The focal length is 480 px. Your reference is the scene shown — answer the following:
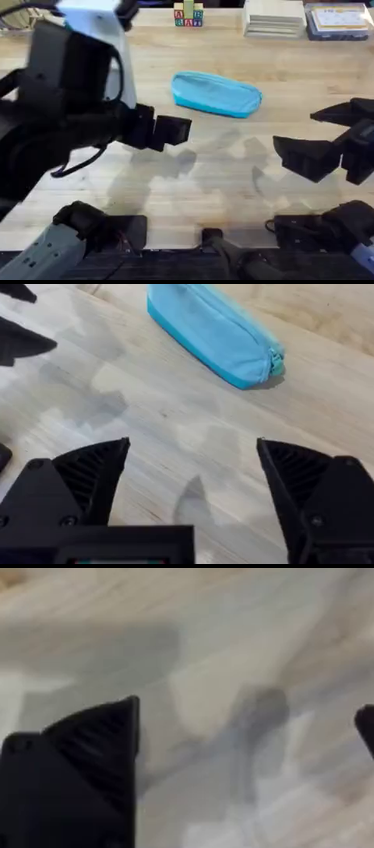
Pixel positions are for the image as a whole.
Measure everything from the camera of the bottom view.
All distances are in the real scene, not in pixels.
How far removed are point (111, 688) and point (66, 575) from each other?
0.264 feet

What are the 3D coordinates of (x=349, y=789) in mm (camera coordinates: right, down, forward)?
(124, 62, 387)

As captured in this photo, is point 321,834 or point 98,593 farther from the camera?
point 321,834

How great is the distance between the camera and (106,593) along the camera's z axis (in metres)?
0.32

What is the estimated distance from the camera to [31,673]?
0.994 feet

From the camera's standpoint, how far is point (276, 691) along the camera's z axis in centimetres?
36.3

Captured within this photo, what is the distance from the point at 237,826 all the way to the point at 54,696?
160mm

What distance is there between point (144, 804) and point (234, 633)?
13.7 cm

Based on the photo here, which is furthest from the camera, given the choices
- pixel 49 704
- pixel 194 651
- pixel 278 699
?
pixel 278 699

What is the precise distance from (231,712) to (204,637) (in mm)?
58

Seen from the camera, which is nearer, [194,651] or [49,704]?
[49,704]

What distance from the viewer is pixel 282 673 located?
364 mm

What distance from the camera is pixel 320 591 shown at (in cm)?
37.3

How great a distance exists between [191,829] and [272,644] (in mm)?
147

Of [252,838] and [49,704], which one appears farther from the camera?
[252,838]

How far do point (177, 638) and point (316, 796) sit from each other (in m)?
0.16

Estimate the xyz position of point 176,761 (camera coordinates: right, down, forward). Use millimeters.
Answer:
(-8, 37, 338)

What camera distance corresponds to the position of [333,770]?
0.38m

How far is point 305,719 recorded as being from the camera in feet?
1.22

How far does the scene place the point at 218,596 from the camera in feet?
1.13

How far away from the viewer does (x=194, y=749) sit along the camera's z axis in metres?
0.34

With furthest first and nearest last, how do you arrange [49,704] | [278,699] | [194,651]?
[278,699]
[194,651]
[49,704]

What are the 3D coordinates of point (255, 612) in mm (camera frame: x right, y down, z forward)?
(50, -70, 355)
